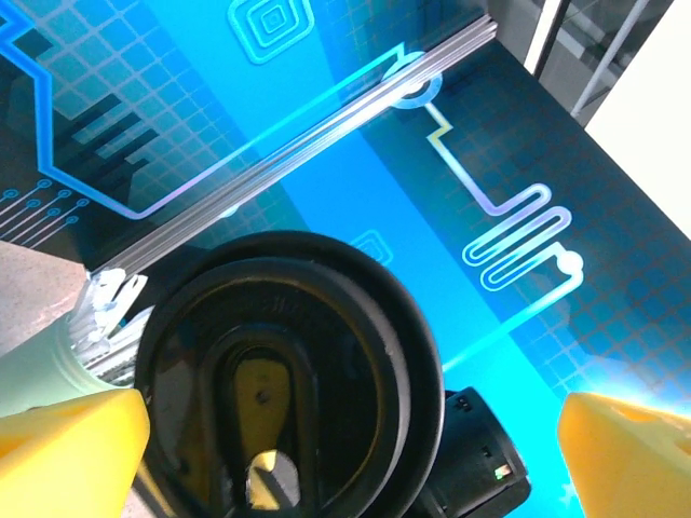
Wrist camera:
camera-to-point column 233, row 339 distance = 104 mm
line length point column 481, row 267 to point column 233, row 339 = 692 mm
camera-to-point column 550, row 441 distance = 659 mm
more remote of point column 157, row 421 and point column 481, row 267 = point column 481, row 267
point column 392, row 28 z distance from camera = 730 mm
